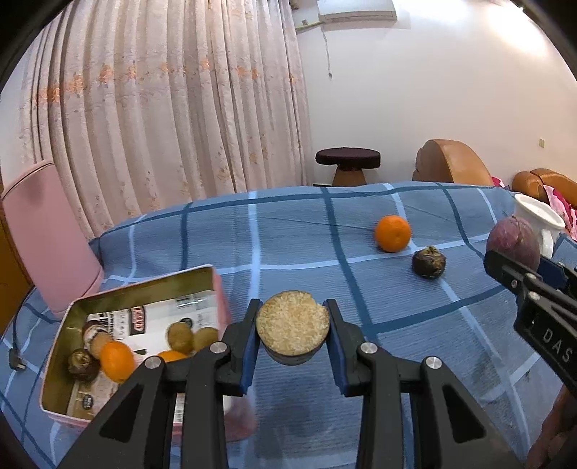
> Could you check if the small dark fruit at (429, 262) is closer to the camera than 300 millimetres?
Yes
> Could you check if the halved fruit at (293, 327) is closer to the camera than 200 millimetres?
Yes
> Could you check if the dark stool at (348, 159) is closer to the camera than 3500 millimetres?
Yes
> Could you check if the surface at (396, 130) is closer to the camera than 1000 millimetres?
No
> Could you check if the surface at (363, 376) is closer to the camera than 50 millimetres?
No
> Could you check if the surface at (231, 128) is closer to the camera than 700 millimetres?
No
